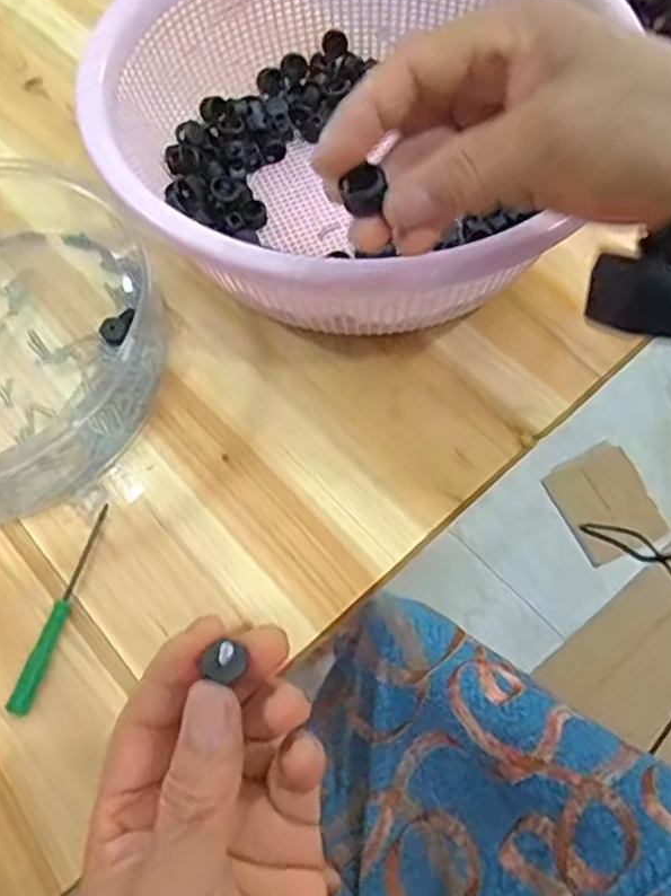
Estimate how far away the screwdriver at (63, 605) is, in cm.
34.7
